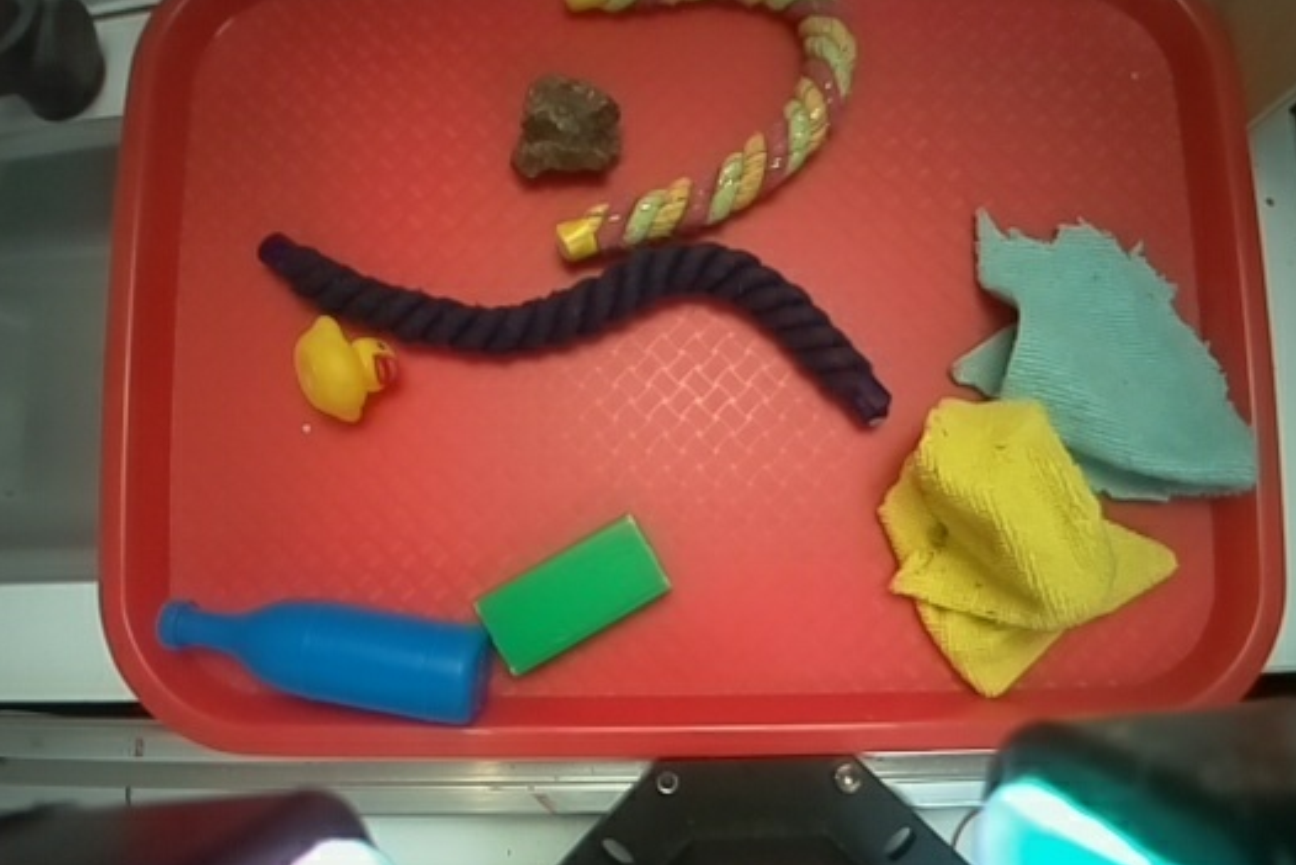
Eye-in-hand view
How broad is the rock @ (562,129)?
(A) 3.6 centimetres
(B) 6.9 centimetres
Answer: A
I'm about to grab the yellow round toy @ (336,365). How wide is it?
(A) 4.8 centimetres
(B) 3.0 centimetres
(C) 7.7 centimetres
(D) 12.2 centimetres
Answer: B
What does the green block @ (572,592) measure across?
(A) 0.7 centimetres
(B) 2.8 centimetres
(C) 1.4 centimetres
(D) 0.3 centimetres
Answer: B
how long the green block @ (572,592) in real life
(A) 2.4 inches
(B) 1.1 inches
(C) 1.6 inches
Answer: A
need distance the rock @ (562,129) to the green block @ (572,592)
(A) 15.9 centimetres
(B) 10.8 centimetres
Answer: A
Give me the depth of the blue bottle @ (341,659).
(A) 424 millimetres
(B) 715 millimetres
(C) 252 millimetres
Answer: C
